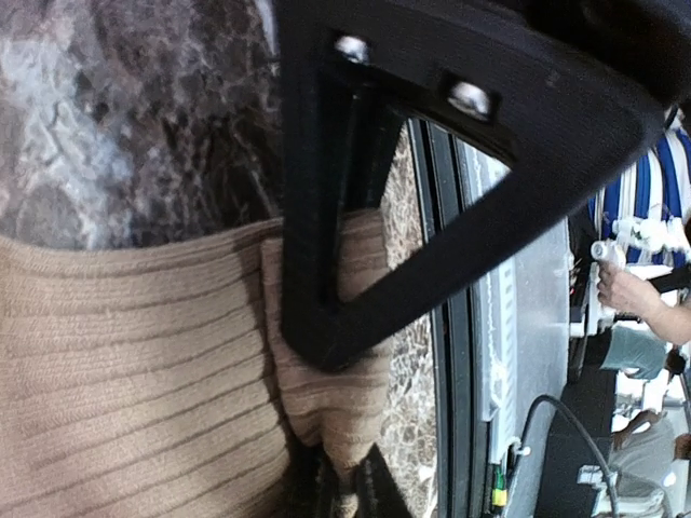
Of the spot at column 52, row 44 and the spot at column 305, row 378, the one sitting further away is the spot at column 305, row 378.
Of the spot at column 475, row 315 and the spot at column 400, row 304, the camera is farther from the spot at column 475, row 315.
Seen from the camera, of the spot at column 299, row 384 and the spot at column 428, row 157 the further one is the spot at column 428, row 157.
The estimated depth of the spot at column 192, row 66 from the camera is 73 mm.
